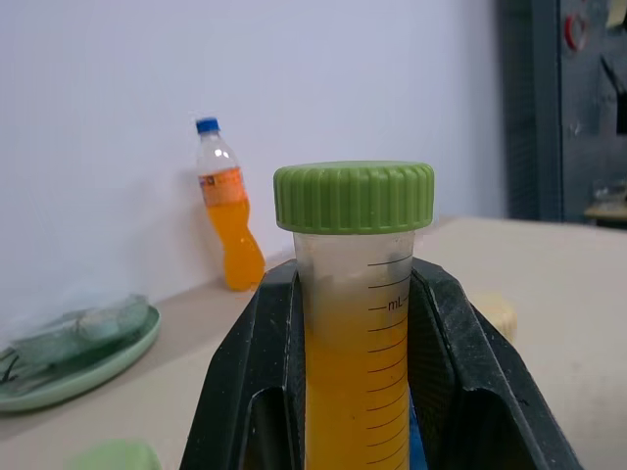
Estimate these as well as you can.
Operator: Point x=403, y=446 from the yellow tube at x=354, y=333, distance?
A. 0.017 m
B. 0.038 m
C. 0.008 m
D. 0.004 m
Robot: B
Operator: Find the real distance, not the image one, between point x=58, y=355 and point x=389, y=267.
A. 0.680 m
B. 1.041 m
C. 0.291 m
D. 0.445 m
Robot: D
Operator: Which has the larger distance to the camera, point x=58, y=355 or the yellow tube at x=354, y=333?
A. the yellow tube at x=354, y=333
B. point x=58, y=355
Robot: B
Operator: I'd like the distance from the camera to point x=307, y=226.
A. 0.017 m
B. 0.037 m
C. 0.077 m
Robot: C
